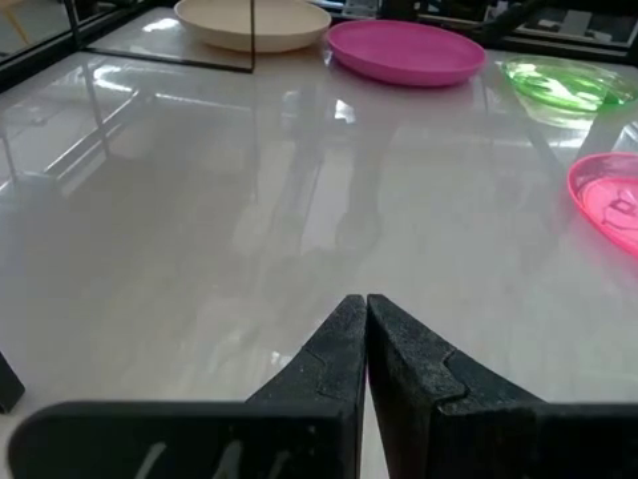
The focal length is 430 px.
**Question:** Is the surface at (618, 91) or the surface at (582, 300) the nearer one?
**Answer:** The surface at (582, 300)

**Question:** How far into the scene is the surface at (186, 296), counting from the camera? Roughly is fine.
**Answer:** 25 cm

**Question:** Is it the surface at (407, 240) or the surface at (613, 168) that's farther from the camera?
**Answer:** The surface at (613, 168)

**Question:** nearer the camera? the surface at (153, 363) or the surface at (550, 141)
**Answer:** The surface at (153, 363)

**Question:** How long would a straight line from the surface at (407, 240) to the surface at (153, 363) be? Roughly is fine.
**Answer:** 18 cm

